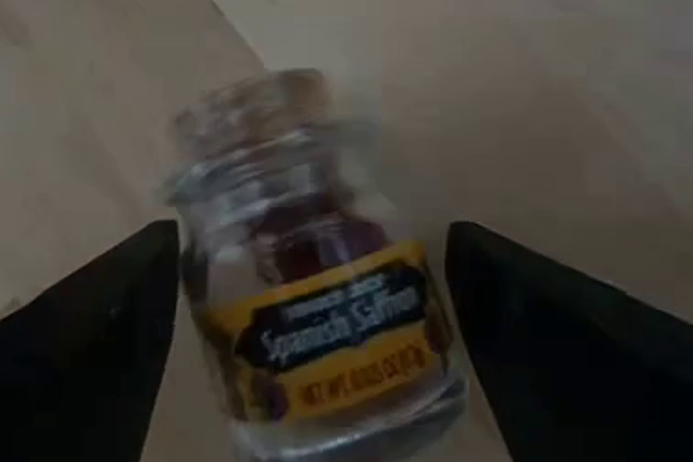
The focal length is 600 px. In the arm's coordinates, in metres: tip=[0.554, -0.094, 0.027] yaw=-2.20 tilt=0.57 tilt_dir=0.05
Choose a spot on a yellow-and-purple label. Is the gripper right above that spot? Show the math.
Yellow-and-purple label: pixel (308, 297)
Where the gripper would land: (323, 250)
Offset right in the picture ≈ 0.007 m (measured in the arm's xy plane; from this camera angle, the point appears left of the landing spot)
Offset up in the picture ≈ -0.004 m
Picture right, in the arm's axes = (cos(yaw), sin(yaw)) = (cos(-2.20), sin(-2.20)) = (-0.589, -0.808)
Picture up, in the arm's axes = (-sin(yaw), cos(yaw)) = (0.808, -0.589)
Move = offset right × picture right + offset up × picture up = 0.007 × (-0.589, -0.808) + (-0.004) × (0.808, -0.589) = (-0.007, -0.003) m
Target = tip + move = (0.554, -0.094) + (-0.007, -0.003) = (0.547, -0.097) m
Distance to move = √((-0.007)² + (-0.003)²) = 0.008 m
Lined up (within 0.02 m)? 0.008 < 0.02, so yes
